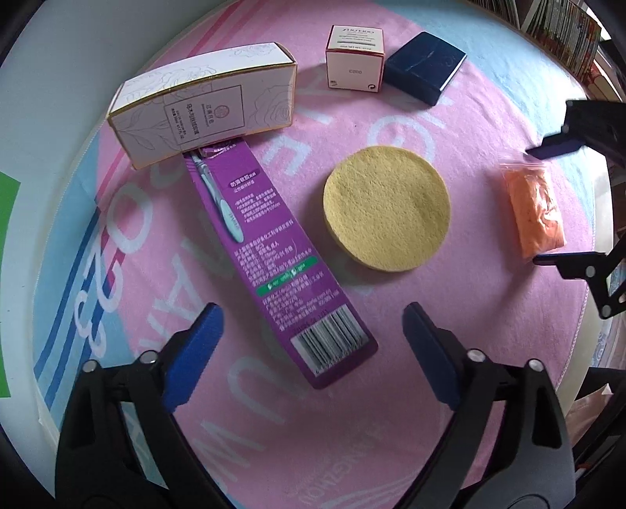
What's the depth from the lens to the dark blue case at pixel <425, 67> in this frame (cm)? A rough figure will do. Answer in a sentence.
The camera is separated from the dark blue case at pixel <425, 67> by 14 cm.
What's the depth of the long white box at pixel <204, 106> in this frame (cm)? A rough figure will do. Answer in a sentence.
The camera is separated from the long white box at pixel <204, 106> by 11 cm.
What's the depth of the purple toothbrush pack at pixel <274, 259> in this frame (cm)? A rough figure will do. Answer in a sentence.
The camera is separated from the purple toothbrush pack at pixel <274, 259> by 13 cm.
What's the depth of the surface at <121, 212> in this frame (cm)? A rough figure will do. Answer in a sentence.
The camera is separated from the surface at <121, 212> by 16 cm.
